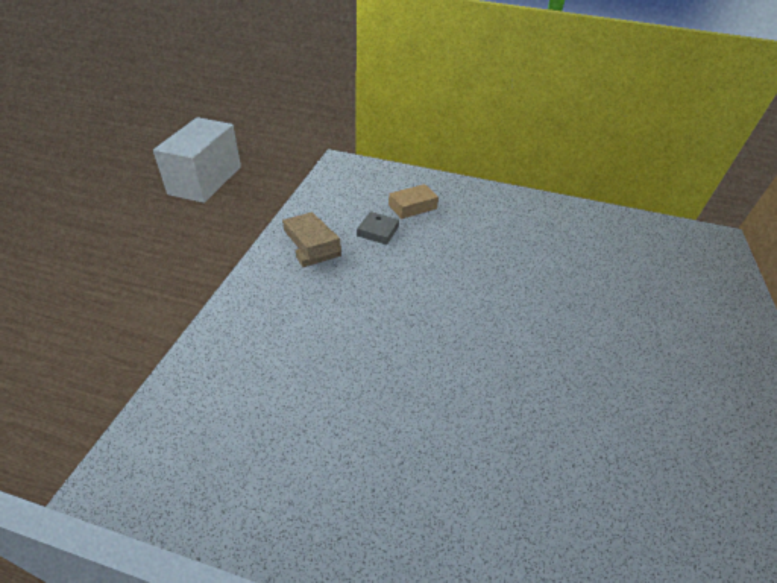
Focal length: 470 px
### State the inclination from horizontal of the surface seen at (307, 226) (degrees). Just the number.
12

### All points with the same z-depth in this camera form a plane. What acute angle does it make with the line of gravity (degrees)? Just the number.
45

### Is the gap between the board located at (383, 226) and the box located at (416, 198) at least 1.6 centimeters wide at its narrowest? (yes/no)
yes

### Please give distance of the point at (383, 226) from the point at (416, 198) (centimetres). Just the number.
10.8

